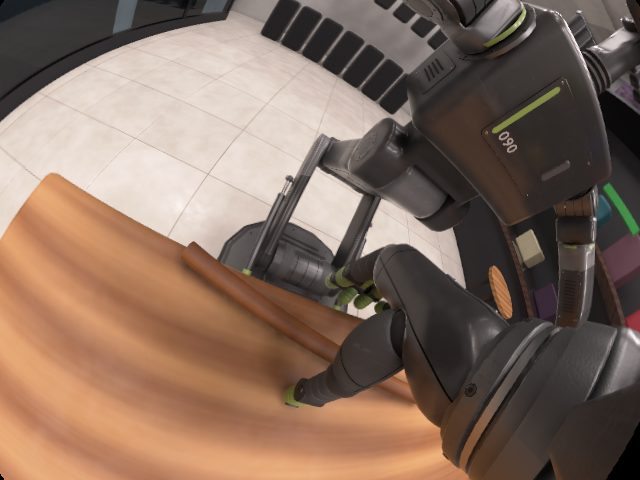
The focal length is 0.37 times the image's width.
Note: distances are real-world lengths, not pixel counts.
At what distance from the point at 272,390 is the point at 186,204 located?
1.051m

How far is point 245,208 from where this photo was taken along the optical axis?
1151mm

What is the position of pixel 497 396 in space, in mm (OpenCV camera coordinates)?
(45, 39, 39)

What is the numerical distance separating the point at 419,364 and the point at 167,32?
3.294 metres

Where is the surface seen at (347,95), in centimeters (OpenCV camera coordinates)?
(38.1, -200.2, 288.2)

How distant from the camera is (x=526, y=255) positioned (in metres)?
1.656

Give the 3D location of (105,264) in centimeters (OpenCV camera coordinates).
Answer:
(-14.7, 1.7, 11.7)

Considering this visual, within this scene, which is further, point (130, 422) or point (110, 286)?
point (110, 286)

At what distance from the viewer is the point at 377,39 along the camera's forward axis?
3.304 meters

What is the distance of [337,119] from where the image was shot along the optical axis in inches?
88.65

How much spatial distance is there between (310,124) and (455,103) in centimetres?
191.2

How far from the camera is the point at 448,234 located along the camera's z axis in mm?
2428

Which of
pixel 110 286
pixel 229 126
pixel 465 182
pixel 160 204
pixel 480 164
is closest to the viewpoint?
pixel 110 286

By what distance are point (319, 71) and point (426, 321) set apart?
375.2cm

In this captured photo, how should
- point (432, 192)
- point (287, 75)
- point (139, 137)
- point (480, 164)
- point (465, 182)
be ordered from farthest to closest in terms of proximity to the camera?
point (287, 75), point (139, 137), point (432, 192), point (465, 182), point (480, 164)

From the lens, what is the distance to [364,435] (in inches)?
6.14

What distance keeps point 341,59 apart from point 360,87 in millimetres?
745

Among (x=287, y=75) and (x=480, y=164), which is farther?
(x=287, y=75)

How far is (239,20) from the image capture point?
2.725 m

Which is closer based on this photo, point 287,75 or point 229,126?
point 229,126

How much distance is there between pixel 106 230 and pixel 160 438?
14.6 centimetres

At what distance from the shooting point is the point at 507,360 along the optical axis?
0.044m

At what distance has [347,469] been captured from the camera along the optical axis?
131 millimetres
